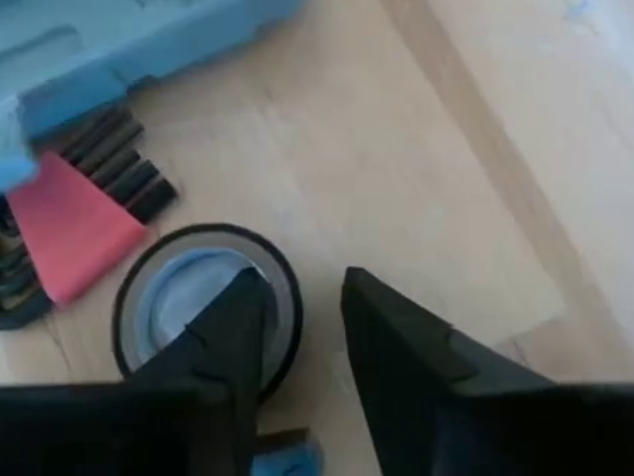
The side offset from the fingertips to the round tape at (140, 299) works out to 0.039 meters left.
